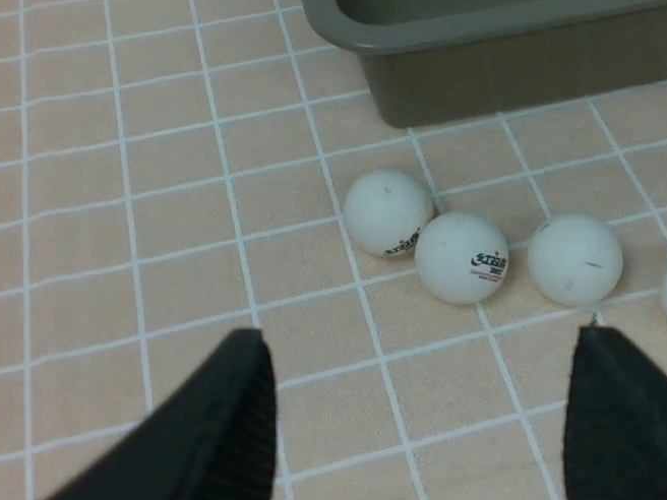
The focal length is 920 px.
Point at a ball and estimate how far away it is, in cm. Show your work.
Pixel: (575, 252)
Edge pixels: (527, 260), (622, 260)
Apparent size = 622 - 527 = 95 px
True size: about 3.9 cm
Depth = focal length * true size / apparent size = 920 * 3.9 / 95 = 37.8 cm
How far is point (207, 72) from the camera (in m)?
0.50
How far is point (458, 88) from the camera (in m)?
0.44
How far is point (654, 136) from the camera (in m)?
0.46
